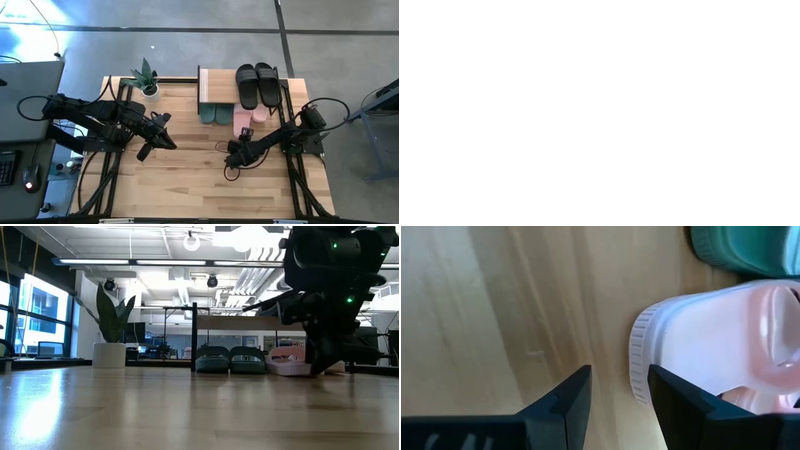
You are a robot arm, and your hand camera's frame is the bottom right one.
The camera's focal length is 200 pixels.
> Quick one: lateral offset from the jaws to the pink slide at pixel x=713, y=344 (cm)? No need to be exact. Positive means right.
+6
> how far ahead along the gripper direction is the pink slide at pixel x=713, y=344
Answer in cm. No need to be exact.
3
